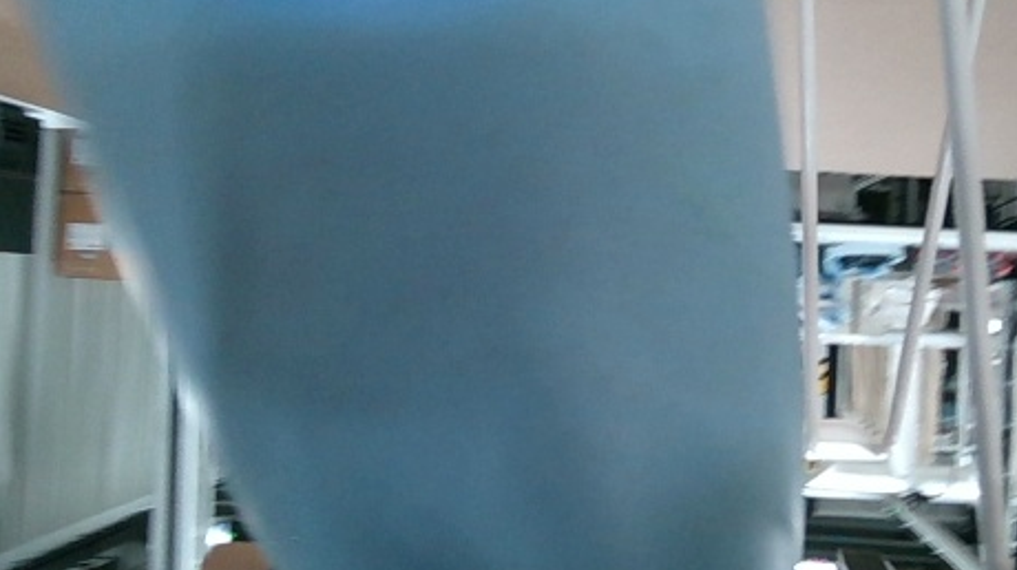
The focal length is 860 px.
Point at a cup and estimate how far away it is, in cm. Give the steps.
Pixel: (456, 270)
Opposite edges: (143, 280), (786, 187)
Size in the image = √((786 - 143)² + (280 - 187)²) = 650 px
Actual size ≈ 8.1 cm
Depth = focal length × actual size / size in the image = 860 × 8.1 / 650 = 10.7 cm
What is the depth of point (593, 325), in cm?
10.9
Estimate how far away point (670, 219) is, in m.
0.109
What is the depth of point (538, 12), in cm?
9.9
